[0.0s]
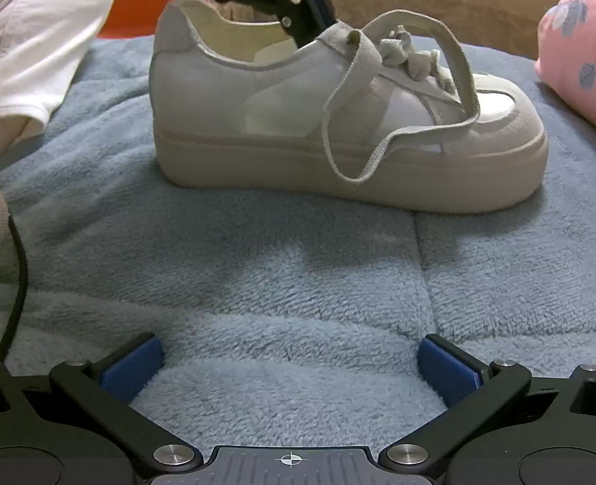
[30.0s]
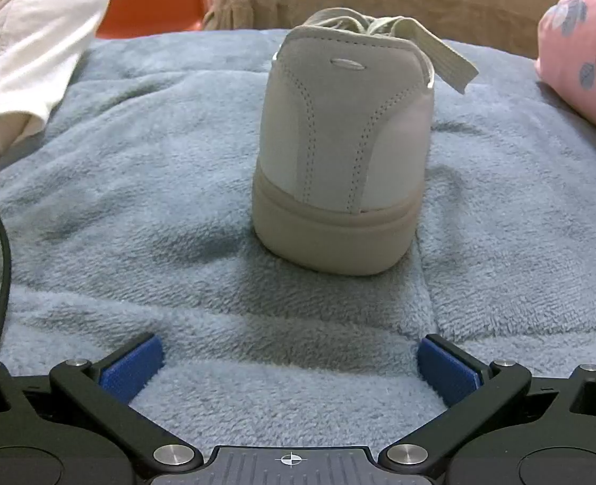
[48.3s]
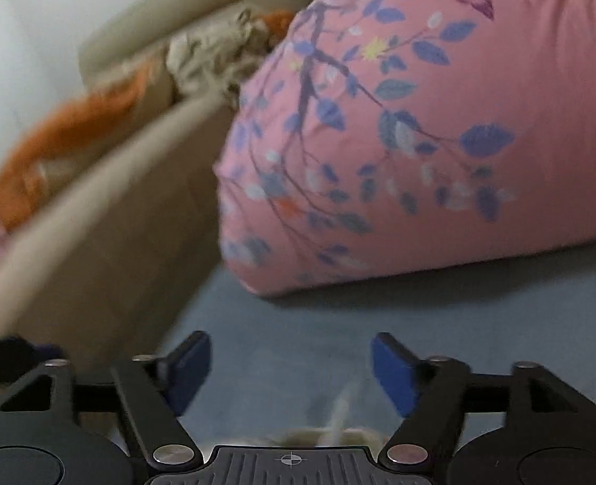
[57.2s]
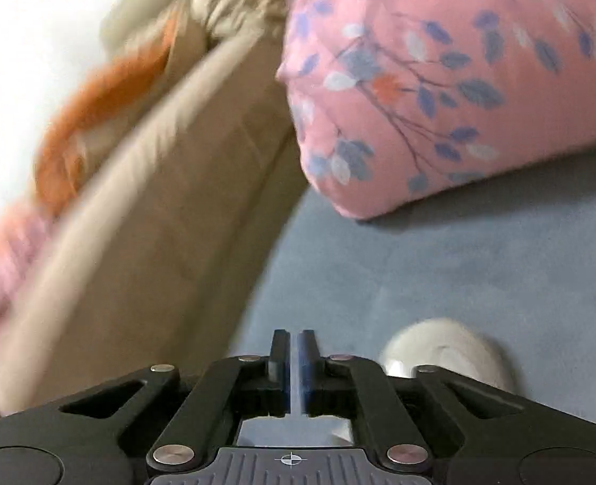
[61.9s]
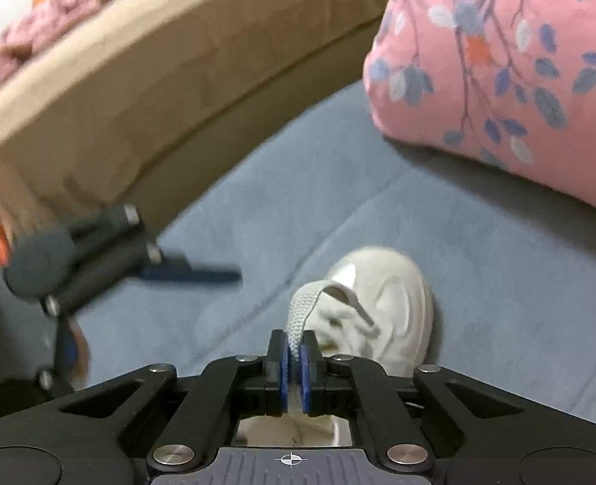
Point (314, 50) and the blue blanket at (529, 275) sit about 77 centimetres from each other.
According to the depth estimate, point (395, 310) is 28 centimetres from the camera.
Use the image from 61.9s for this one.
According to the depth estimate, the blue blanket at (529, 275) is 32 centimetres from the camera.
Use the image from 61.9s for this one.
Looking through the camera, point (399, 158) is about 45 centimetres away.
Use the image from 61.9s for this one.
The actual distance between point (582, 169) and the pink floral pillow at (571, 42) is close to 11 centimetres.
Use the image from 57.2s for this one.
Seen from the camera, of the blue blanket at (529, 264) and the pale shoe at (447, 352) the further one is the blue blanket.
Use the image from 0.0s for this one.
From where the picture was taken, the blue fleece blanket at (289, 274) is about 17 centimetres away.
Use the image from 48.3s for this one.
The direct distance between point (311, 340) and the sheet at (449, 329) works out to 17 centimetres.
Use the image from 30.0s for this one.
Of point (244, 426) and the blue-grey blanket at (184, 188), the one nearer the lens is point (244, 426).
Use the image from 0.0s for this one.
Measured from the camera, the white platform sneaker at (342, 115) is 18 centimetres away.
